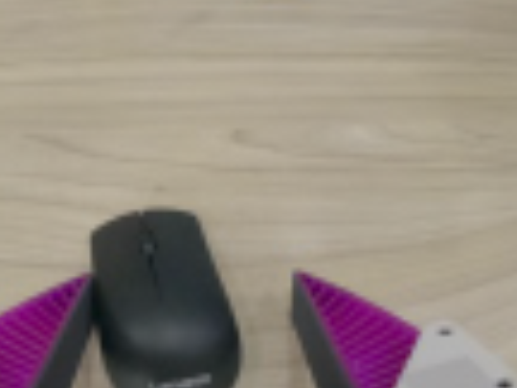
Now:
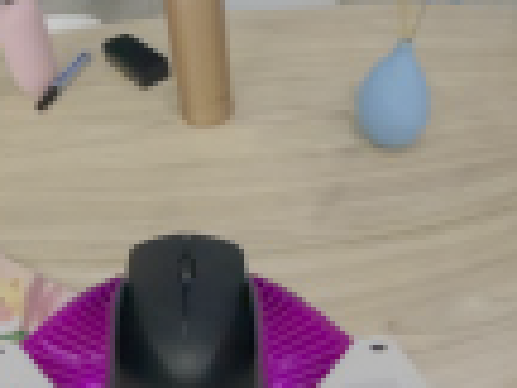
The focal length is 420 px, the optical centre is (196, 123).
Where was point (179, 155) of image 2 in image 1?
out of view
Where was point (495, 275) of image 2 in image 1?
[393, 110]
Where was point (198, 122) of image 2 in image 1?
out of view
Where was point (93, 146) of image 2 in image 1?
out of view
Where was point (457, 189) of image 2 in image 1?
[350, 29]
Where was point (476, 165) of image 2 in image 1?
[379, 16]
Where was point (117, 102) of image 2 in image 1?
out of view
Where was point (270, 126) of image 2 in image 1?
out of view
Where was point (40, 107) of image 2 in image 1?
out of view
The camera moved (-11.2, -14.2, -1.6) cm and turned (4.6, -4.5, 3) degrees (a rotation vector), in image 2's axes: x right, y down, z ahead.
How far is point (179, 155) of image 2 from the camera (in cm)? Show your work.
In image 1: out of view, so can't triangulate
Depth ≈ 47.4 cm
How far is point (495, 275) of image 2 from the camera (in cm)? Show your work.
In image 1: (393, 110)
Lens distortion: too large to triangulate
Depth ≈ 30.5 cm
